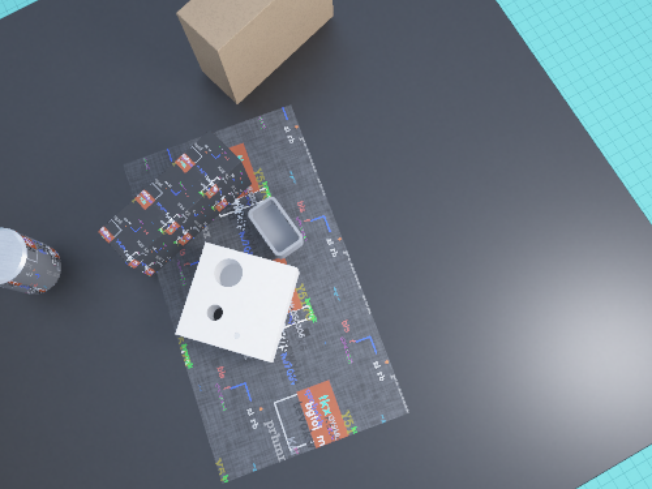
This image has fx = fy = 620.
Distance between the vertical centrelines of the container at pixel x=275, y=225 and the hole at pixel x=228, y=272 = 9.1 cm
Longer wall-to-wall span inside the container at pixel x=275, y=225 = 7.1 cm
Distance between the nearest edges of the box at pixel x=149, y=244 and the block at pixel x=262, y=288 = 3.0 cm
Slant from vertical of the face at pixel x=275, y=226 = 90 deg
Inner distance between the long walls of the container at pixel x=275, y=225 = 3.7 cm
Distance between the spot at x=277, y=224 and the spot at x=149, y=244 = 18.8 cm
